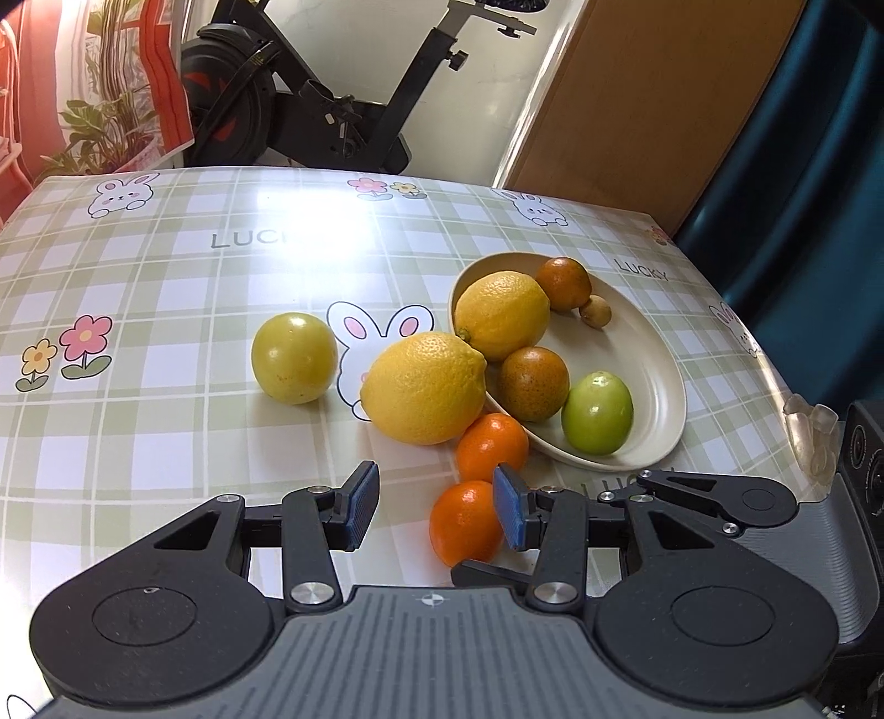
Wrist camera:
<question>How far into the scene is the orange near [495, 438], counting from the camera? In cm, please. Round it. Leave out the unit.</question>
<answer>19</answer>
<question>How broad is the lemon near [421, 392]? In cm, please. Round it. Leave out the unit.</question>
<answer>5</answer>
<question>Give me the range from the camera to the cream plate. In cm, please. Round it. Leave out the unit.</question>
<answer>32</answer>
